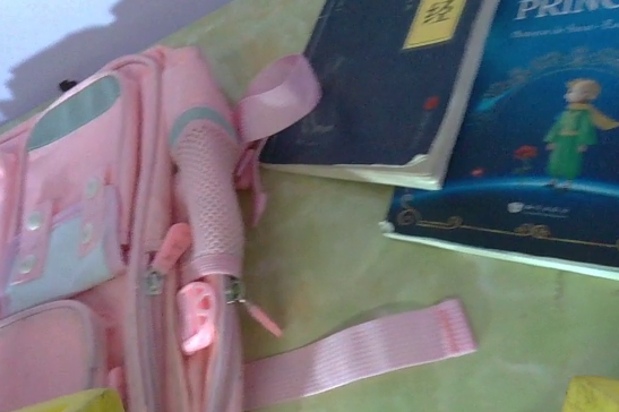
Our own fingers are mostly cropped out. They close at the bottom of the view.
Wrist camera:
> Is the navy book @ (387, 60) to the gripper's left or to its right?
right
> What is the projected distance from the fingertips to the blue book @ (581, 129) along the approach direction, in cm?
13.5 centimetres
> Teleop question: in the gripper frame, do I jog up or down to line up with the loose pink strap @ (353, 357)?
down
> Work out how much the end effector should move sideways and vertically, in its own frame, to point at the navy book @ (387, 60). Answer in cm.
right 3.1 centimetres, up 5.5 centimetres
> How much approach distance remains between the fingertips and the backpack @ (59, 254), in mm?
177 millimetres
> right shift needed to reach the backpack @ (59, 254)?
no
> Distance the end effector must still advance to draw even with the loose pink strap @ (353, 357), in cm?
10.4 centimetres
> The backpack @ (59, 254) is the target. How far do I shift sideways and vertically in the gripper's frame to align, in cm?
left 17.6 centimetres, down 5.7 centimetres
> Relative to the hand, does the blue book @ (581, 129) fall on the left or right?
right
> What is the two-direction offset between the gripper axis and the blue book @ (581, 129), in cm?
right 11.3 centimetres, up 3.0 centimetres
